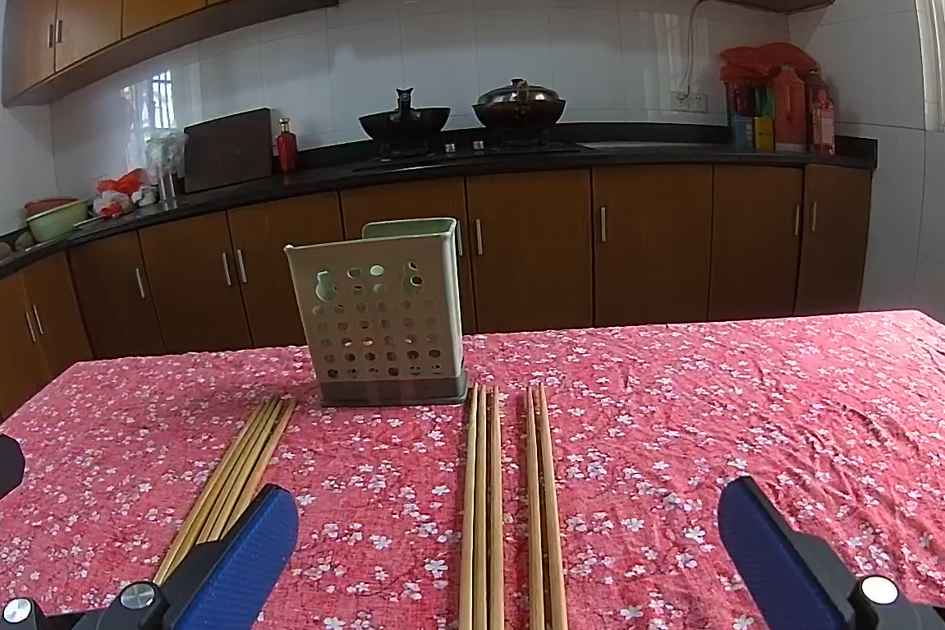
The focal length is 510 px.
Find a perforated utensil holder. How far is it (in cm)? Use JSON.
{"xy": [379, 298], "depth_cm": 37.9}
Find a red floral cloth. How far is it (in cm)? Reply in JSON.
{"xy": [845, 431], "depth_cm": 32.9}
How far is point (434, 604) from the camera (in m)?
0.229
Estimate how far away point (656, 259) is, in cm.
157.1
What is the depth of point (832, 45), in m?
1.534
